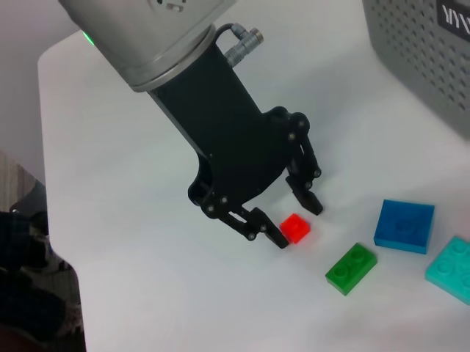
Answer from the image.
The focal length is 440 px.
<question>Report the longest visible dimension of the small green block at pixel <351, 268>. Measure in centimetres. Roughly is fine. Tell me briefly.</question>
<answer>My estimate is 3 centimeters.</answer>
<question>depth of the blue block at pixel <405, 223>
Measure in centimetres. Roughly is fine. Tell me briefly.</question>
<answer>It's about 29 centimeters away.</answer>
<question>Roughly how far is the blue block at pixel <405, 223> from the small red block at pixel <294, 227> in the actual scene? Measure in centimetres. Roughly is fine. Tell me briefly.</question>
<answer>Around 7 centimeters.</answer>
